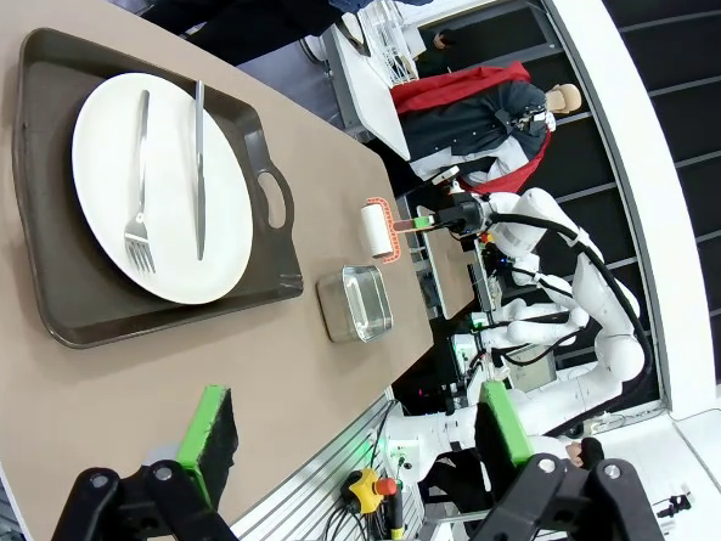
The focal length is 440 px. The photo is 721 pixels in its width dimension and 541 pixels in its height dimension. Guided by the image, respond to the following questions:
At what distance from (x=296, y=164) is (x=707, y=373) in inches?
193.00

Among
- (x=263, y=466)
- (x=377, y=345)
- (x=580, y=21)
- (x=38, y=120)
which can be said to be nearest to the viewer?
(x=38, y=120)

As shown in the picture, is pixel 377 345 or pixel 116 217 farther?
pixel 377 345

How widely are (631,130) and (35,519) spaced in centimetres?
501.2

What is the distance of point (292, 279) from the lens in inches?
24.17

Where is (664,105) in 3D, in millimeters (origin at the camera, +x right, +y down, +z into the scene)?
(3225, -1744, 3665)

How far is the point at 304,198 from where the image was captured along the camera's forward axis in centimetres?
75.1

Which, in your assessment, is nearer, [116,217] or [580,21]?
[116,217]

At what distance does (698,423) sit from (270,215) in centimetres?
478.4

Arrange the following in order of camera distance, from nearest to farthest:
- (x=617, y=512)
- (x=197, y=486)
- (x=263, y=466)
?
(x=617, y=512), (x=197, y=486), (x=263, y=466)

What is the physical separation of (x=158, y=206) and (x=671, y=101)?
5.064 m

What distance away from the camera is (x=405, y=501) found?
112.0cm

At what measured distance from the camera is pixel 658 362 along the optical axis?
157.89 inches

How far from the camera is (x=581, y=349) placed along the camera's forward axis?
178.13 inches

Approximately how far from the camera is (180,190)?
0.448 meters

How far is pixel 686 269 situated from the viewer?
3.691 m

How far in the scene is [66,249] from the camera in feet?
0.993

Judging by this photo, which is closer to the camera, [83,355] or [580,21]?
[83,355]

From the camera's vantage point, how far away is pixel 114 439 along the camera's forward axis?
0.987 feet

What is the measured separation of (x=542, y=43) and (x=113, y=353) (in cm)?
533.7

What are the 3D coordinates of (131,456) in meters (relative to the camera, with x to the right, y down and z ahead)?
(-0.189, 0.154, 0.310)

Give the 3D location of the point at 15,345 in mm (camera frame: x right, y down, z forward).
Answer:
(-245, 54, 243)

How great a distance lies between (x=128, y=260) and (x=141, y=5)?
181.5 centimetres
